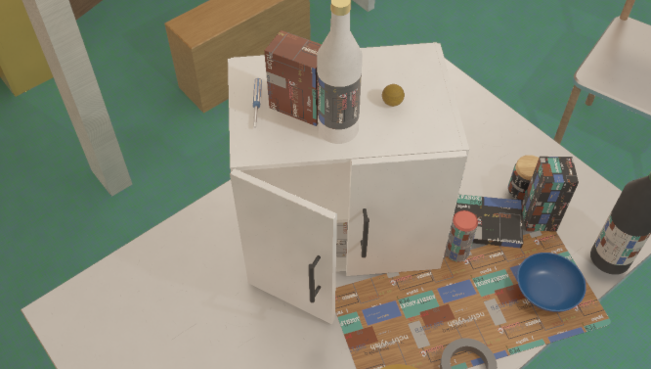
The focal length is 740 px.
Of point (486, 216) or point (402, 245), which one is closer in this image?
point (402, 245)

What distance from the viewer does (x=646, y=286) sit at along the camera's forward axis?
262.9cm

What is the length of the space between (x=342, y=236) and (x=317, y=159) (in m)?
0.333

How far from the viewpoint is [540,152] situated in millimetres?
1879

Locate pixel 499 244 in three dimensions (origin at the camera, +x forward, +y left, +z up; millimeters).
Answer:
(1707, -395, -135)

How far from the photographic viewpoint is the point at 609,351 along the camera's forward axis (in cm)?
248.4

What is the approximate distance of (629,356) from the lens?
8.119 ft

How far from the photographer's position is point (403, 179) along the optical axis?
1.391 meters

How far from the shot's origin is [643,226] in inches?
59.77

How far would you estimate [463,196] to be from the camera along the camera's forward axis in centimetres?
177.1

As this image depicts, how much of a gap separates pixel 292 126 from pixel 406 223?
31.5cm

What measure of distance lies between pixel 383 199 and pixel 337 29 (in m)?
0.387

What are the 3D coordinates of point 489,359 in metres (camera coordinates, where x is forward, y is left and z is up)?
(1.525, -0.331, -0.353)

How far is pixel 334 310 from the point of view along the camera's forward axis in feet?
5.135

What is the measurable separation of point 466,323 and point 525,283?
0.164m

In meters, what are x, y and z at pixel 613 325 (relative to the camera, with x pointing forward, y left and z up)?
(2.541, -0.963, -0.471)

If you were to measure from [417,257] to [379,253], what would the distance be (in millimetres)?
90

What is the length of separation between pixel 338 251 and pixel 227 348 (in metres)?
0.323

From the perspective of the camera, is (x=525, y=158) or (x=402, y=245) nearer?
(x=402, y=245)

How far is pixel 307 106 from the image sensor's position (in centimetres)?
136.1
